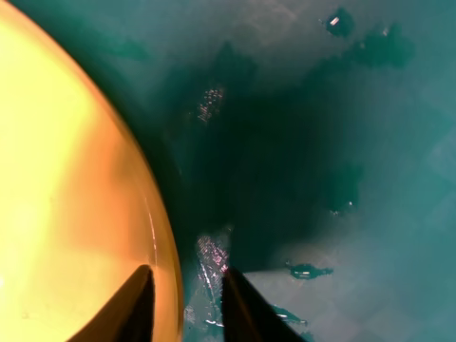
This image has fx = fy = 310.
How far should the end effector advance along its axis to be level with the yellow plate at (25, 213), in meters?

0.024 m more.

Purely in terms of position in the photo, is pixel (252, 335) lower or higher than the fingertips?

In the photo, pixel (252, 335) appears lower than the fingertips.

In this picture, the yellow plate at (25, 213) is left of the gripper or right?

Left, I think.

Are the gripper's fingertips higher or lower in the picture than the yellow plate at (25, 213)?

The gripper's fingertips are lower in the picture.

